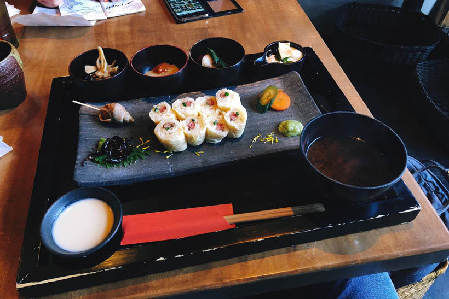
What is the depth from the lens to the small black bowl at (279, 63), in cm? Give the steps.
Edges: (253, 63), (305, 54)
Actual size across the view ≈ 8.4 cm
Size in pixels = √((305 − 253)² + (63 − 54)²) = 53 px
Focal length ≈ 350 px
Depth = focal length × actual size / size in pixels = 350 × 8.4 / 53 = 55.5 cm
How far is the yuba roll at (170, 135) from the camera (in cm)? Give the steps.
Edges: (165, 118), (179, 151)
Actual size across the view ≈ 4.6 cm
Size in pixels = √((179 − 165)² + (151 − 118)²) = 36 px
Depth = focal length × actual size / size in pixels = 350 × 4.6 / 36 = 44.7 cm
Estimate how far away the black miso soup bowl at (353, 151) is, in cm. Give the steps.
Edges: (300, 151), (407, 152)
Actual size across the view ≈ 11.9 cm
Size in pixels = √((407 − 300)² + (152 − 151)²) = 107 px
Depth = focal length × actual size / size in pixels = 350 × 11.9 / 107 = 38.9 cm
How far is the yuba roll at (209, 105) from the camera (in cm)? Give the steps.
Edges: (199, 97), (206, 118)
Actual size across the view ≈ 3.3 cm
Size in pixels = √((206 − 199)² + (118 − 97)²) = 22 px
Depth = focal length × actual size / size in pixels = 350 × 3.3 / 22 = 52.5 cm
